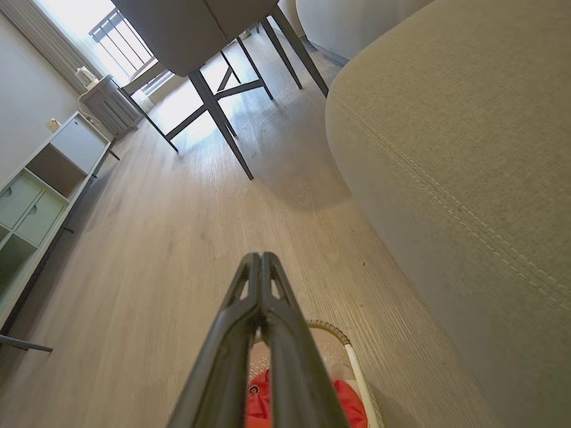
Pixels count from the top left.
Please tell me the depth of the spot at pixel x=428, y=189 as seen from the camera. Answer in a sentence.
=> In camera coordinates, the spot at pixel x=428, y=189 has a depth of 27.1 cm.
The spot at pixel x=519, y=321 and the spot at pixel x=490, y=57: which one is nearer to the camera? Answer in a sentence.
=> Out of the spot at pixel x=519, y=321 and the spot at pixel x=490, y=57, closest to the camera is the spot at pixel x=519, y=321.
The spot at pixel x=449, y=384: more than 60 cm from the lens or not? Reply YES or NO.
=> NO
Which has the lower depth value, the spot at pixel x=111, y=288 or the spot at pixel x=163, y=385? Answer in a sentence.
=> For the spot at pixel x=111, y=288 versus the spot at pixel x=163, y=385, closer to the camera is the spot at pixel x=163, y=385.
